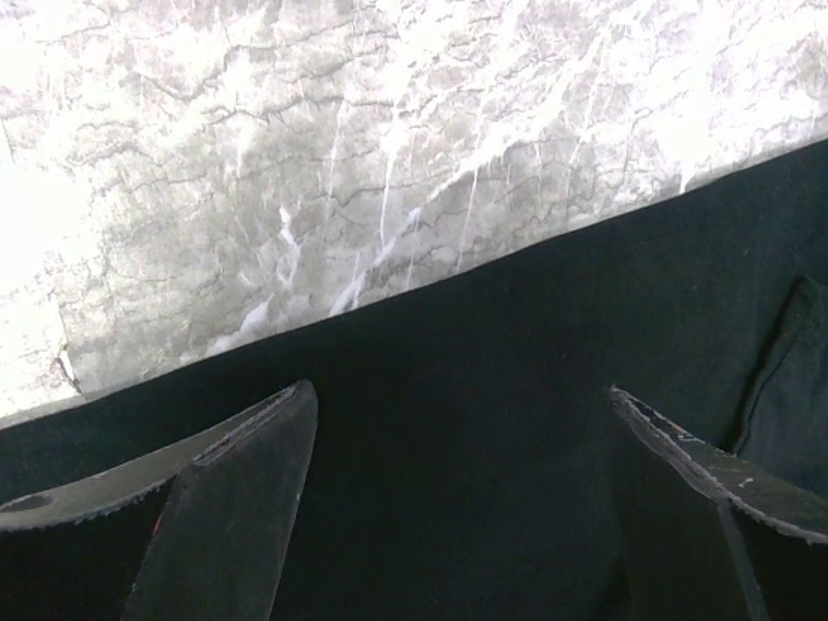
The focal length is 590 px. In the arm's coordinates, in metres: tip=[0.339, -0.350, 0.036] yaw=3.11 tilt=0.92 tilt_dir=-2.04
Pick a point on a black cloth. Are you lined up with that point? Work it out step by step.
Black cloth: pixel (456, 552)
Going straight down, the gripper lands at: (424, 388)
Gap right in the picture ≈ 0.011 m
Gap up in the picture ≈ -0.051 m
Picture right, in the arm's axes = (cos(yaw), sin(yaw)) = (cos(3.11), sin(3.11)) = (-1.000, 0.032)
Picture up, in the arm's axes = (-sin(yaw), cos(yaw)) = (-0.032, -1.000)
Move = gap right × picture right + gap up × picture up = 0.011 × (-1.000, 0.032) + (-0.051) × (-0.032, -1.000) = (-0.009, 0.051) m
Goal = tip + move = (0.339, -0.350) + (-0.009, 0.051) = (0.330, -0.299) m
Length of the move = √((-0.009)² + 0.051²) = 0.052 m
Lined up (within 0.02 m)? 0.052 ≥ 0.02, so no
